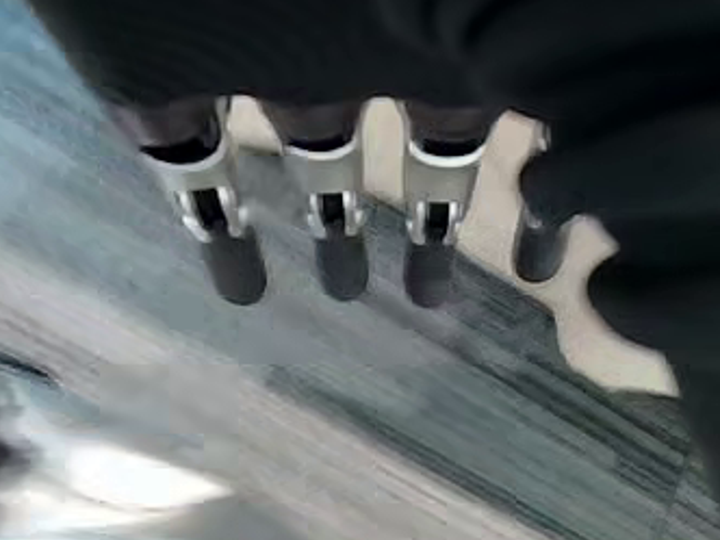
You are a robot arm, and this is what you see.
**Question:** The spot at column 79, row 267 — depth? In centimeters, please.
**Answer:** 55

**Question:** The spot at column 543, row 22: less than 10 cm from camera? Reply YES or NO.
**Answer:** YES.

**Question:** What's the as-the-crow-flies distance from the spot at column 79, row 267 to the spot at column 291, row 296? In centimeters, please.
**Answer:** 17

**Question:** The spot at column 545, row 213 closer than the spot at column 291, row 296? Reply YES or NO.
**Answer:** YES.

**Question:** How far into the scene is the spot at column 684, row 465, counting from the camera? In centimeters, please.
**Answer:** 59

**Question:** Based on this photo, what's the distance between the spot at column 684, row 465 and the spot at column 545, row 213? In centimeters, please.
**Answer:** 62

**Question:** Between the spot at column 118, row 267 and the spot at column 42, row 189, how far is it? In centimeters, please.
**Answer:** 9

